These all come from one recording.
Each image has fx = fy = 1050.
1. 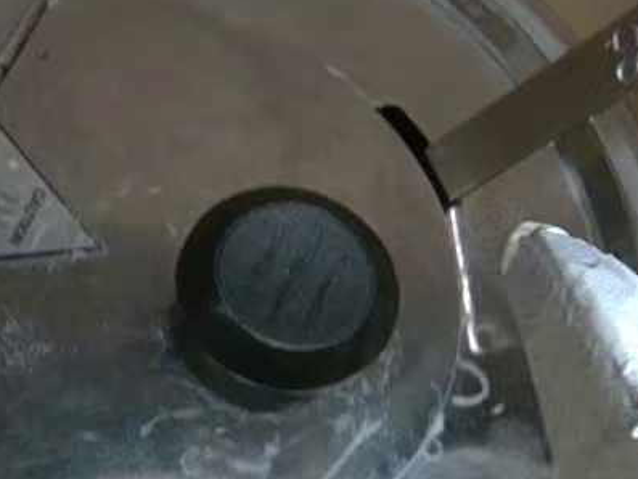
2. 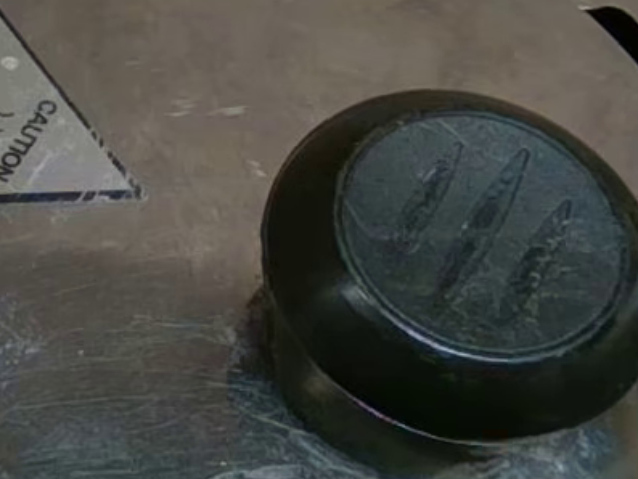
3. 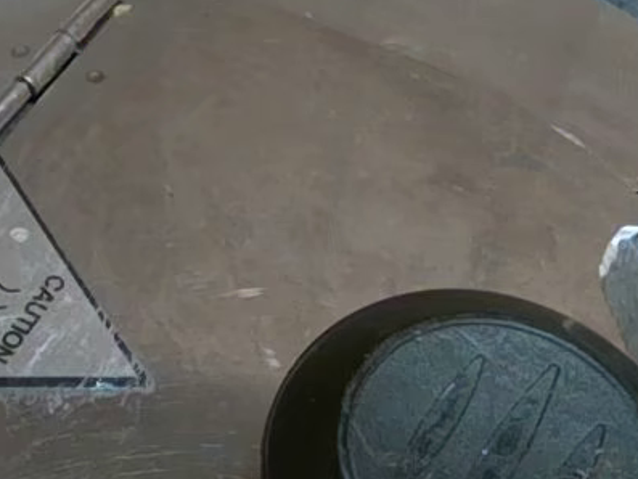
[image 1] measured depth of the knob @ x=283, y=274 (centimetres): 19.9
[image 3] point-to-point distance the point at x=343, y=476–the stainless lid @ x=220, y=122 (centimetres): 6.8
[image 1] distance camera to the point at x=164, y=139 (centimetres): 23.4
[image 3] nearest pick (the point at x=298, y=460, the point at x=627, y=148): point at x=298, y=460
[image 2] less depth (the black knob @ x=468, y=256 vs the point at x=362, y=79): black knob @ x=468, y=256
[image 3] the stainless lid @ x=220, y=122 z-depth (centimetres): 15.2
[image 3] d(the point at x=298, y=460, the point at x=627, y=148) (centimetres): 8.0
